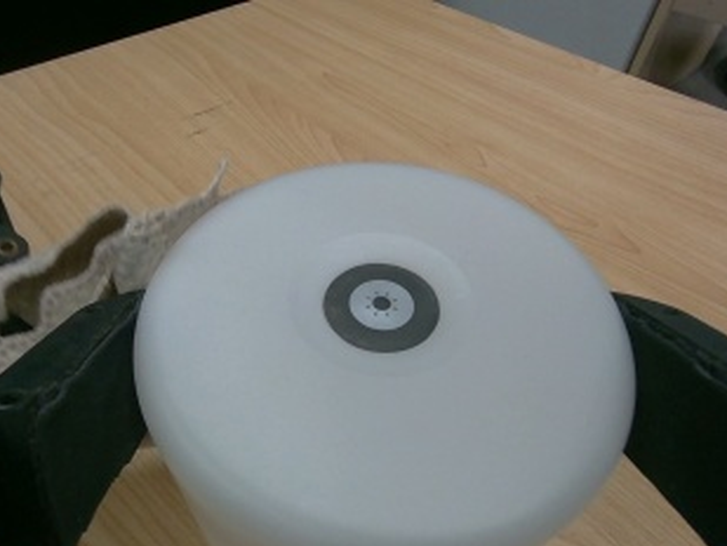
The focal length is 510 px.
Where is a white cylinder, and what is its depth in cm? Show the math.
Position in the image: (387, 365)
Endpoints: (135, 363), (631, 363)
Size in the image = 631 − 135 = 496 px
True size ≈ 7.3 cm
Distance from the camera = focal length × true size / size in the image = 510 × 7.3 / 496 = 7.5 cm
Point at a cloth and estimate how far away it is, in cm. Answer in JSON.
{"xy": [48, 295], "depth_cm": 10.9}
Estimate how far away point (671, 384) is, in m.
0.07
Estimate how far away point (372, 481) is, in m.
0.06
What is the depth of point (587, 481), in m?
0.06
